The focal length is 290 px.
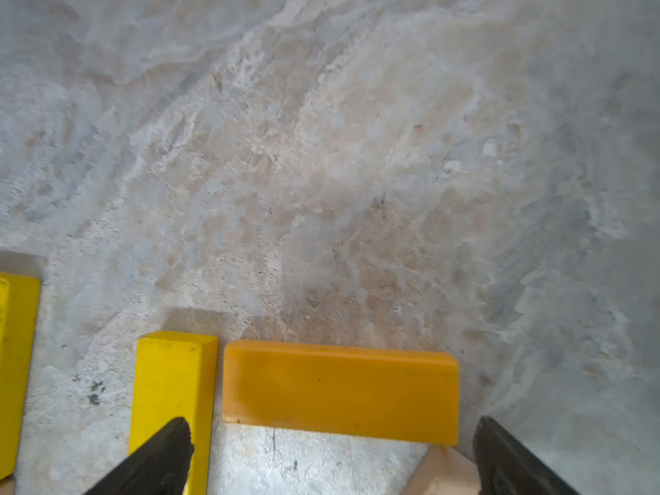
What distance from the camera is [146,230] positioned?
14.3 cm

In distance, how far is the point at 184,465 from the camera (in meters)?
0.087

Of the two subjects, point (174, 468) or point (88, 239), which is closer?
point (174, 468)

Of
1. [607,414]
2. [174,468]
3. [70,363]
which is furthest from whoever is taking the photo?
[70,363]

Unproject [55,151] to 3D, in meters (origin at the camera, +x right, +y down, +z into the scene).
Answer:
(-0.142, -0.046, 0.151)

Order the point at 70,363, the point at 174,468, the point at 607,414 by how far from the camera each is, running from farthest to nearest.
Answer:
1. the point at 70,363
2. the point at 607,414
3. the point at 174,468

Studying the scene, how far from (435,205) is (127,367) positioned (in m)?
0.161

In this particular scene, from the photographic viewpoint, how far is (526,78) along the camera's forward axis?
0.130 meters

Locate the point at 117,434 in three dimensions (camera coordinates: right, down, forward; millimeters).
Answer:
(-102, 84, 134)

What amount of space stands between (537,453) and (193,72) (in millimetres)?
223

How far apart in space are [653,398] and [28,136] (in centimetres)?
31.0

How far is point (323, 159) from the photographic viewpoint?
0.449 ft

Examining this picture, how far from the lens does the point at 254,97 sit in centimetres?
14.3

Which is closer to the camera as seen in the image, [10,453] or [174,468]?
[174,468]

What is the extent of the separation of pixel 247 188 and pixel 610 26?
16.9 cm

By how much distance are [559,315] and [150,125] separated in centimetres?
20.5

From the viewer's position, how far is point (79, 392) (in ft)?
0.453

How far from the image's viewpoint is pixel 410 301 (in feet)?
0.416

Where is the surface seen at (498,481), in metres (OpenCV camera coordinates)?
(0.047, 0.060, 0.077)

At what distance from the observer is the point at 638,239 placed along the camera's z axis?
0.391 ft

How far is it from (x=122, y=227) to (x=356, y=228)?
0.380ft

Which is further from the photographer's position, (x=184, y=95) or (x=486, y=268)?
(x=184, y=95)

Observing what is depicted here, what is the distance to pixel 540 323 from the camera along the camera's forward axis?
0.120 meters
